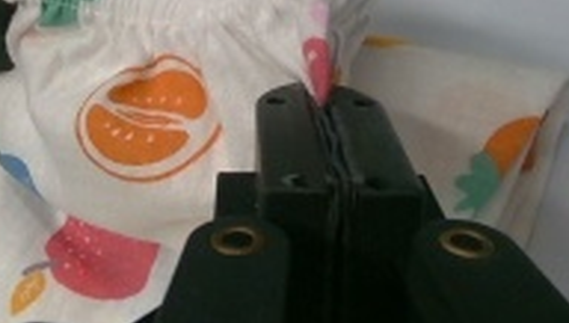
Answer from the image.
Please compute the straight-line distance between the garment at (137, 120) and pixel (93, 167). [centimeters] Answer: 1.3
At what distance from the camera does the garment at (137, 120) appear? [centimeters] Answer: 12.3
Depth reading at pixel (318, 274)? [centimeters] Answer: 8.0
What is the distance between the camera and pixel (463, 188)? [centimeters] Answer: 12.6
